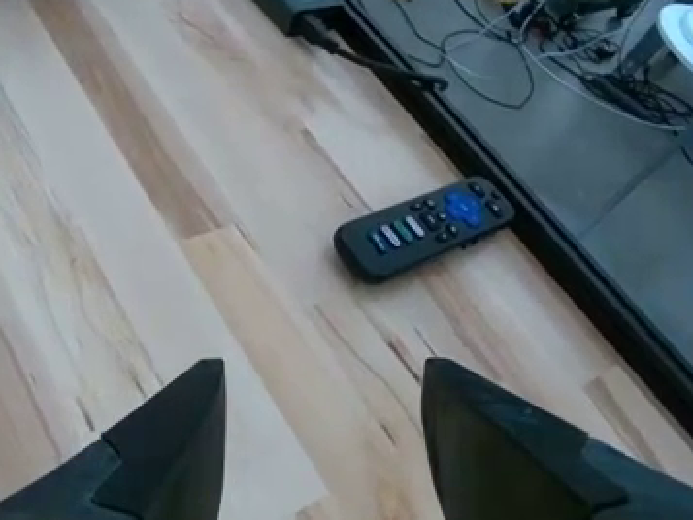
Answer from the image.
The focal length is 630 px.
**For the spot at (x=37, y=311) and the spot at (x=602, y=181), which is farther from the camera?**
the spot at (x=602, y=181)

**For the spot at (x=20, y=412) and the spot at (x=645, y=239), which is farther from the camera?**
the spot at (x=645, y=239)

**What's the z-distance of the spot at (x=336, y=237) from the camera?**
0.359 metres

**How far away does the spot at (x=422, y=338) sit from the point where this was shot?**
0.361 metres

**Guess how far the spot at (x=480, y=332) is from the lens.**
0.382 metres

